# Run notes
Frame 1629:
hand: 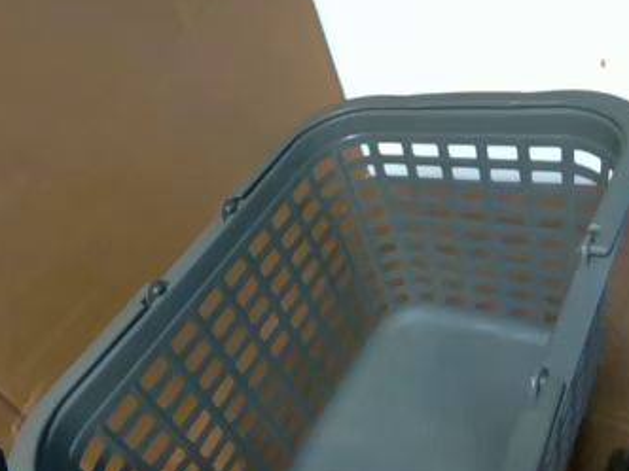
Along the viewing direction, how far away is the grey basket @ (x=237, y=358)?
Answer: about 20 inches
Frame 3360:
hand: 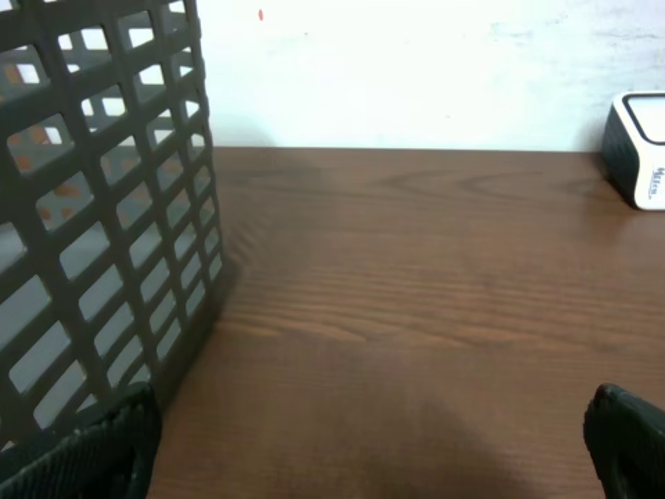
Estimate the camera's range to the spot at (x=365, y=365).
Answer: about 12 inches
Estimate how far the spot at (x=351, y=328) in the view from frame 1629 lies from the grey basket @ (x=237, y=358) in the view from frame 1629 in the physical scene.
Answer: about 7 inches
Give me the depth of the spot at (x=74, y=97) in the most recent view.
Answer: about 6 inches
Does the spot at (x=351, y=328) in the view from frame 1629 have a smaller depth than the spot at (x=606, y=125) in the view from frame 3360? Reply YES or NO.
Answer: NO
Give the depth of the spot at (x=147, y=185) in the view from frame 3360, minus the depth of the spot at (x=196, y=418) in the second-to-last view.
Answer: -10 inches
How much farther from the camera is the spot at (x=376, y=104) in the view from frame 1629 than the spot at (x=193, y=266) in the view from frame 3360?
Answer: 10 inches
